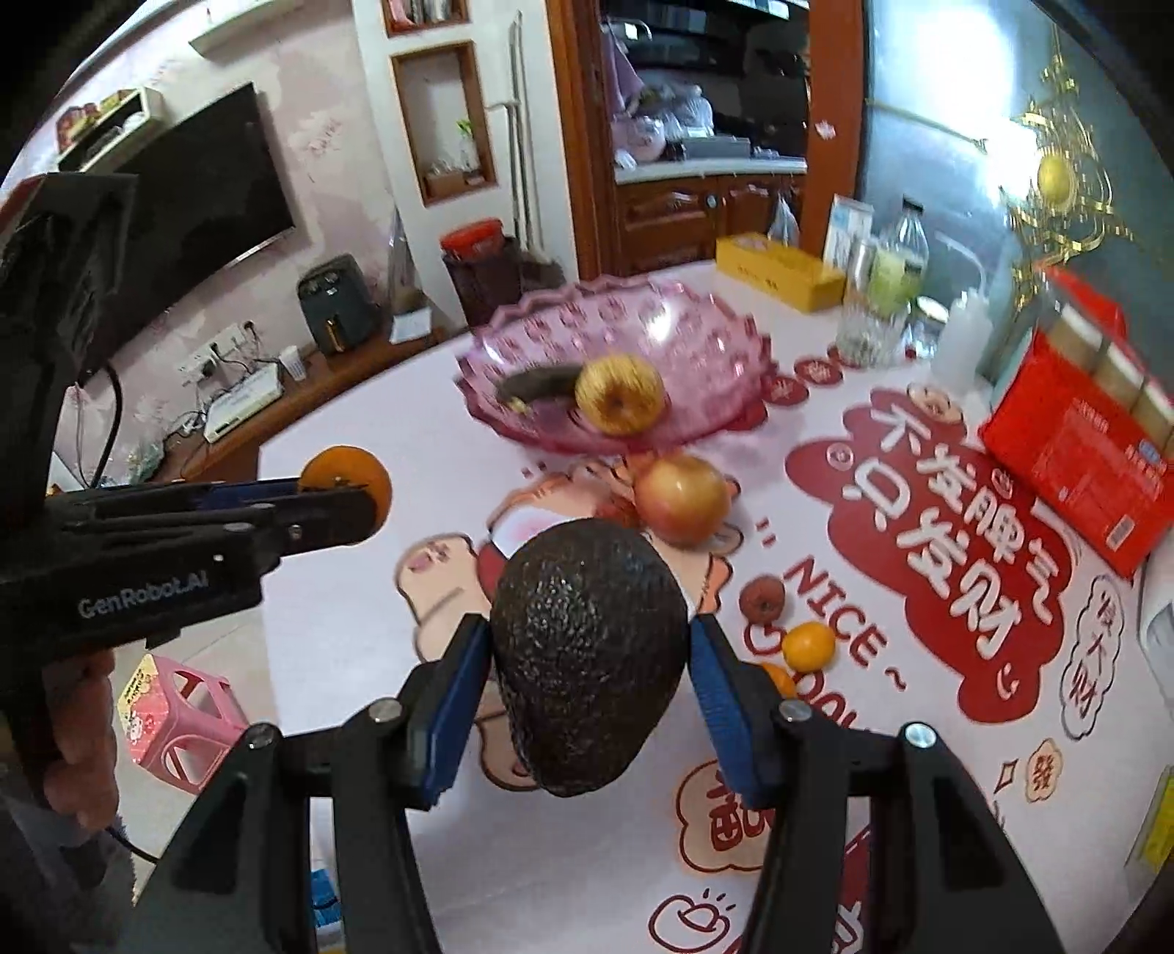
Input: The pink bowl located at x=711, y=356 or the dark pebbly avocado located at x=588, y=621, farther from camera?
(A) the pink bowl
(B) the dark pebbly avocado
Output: (A) the pink bowl
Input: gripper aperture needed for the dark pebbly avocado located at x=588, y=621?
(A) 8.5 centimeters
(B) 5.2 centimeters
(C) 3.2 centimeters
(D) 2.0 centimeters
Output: (B) 5.2 centimeters
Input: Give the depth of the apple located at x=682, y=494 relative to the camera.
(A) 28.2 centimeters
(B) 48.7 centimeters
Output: (A) 28.2 centimeters
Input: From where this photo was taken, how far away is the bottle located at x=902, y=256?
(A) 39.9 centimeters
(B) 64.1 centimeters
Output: (A) 39.9 centimeters
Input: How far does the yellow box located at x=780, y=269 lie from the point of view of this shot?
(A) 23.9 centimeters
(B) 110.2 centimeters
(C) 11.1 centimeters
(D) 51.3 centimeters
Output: (D) 51.3 centimeters
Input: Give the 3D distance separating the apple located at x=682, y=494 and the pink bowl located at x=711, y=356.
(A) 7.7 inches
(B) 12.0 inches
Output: (A) 7.7 inches
